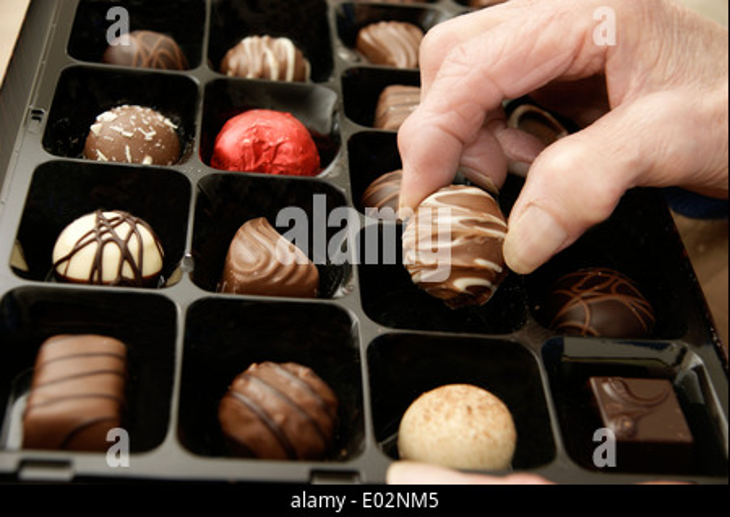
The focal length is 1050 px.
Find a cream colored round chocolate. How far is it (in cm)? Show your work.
Position in the image: (458, 430)
Opposite edges: (401, 425), (516, 433)
Span in the image = sqrt((516 - 401)^2 + (433 - 425)^2) = 115 px
Physical span: about 2.6 cm
Distance from the camera = focal length * physical span / span in the image = 1050 * 2.6 / 115 = 23.7 cm
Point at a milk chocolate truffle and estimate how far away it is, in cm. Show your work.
Position in the image: (456, 245)
Opposite edges: (455, 185), (458, 307)
Span in the image = sqrt((458 - 455)^2 + (307 - 185)^2) = 122 px
Physical span: about 3.0 cm
Distance from the camera = focal length * physical span / span in the image = 1050 * 3.0 / 122 = 25.8 cm
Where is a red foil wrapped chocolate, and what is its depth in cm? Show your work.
Position in the image: (266, 145)
Opposite edges: (216, 140), (317, 149)
Span in the image = sqrt((317 - 216)^2 + (149 - 140)^2) = 101 px
Physical span: about 2.8 cm
Distance from the camera = focal length * physical span / span in the image = 1050 * 2.8 / 101 = 29.1 cm
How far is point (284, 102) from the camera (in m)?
0.314
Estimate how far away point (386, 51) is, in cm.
32.9
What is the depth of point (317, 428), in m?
0.240
